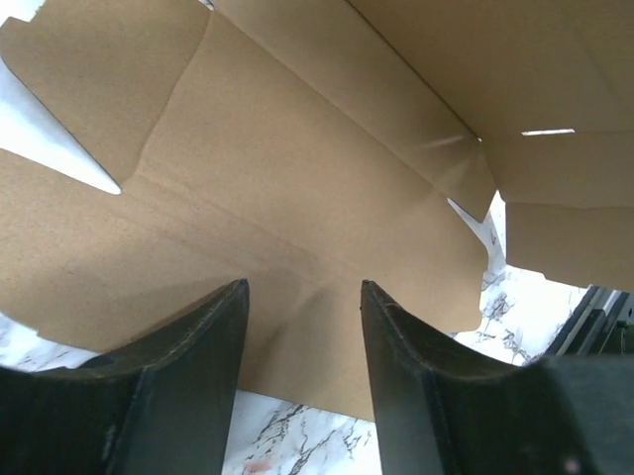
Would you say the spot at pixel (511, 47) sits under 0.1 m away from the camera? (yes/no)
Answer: No
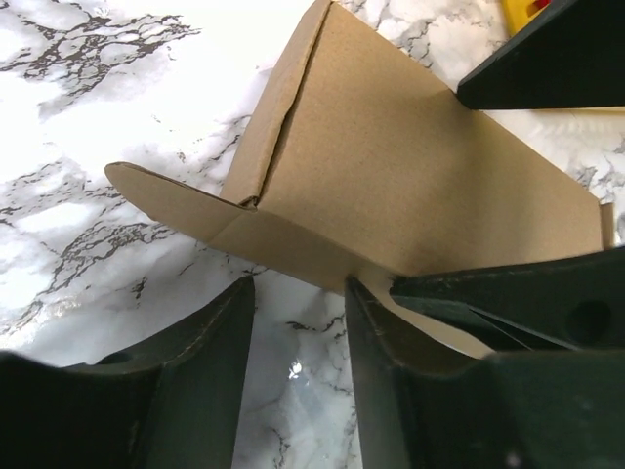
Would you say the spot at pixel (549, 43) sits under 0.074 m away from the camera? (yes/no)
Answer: No
